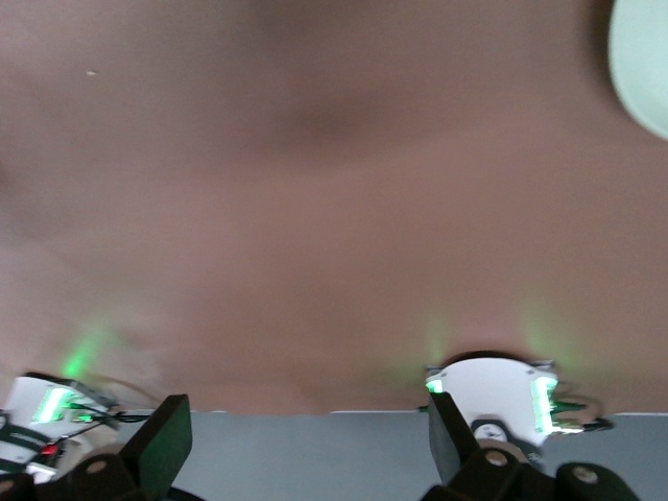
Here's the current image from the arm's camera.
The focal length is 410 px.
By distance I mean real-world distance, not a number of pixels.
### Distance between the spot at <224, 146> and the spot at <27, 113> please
Around 187 mm, point to point.

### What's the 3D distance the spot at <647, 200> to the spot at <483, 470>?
It's about 349 mm.

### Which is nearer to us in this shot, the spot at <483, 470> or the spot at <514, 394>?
It's the spot at <483, 470>.

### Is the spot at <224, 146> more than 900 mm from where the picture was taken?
no

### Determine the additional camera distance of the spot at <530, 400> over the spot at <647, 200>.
I'd say 212 mm.

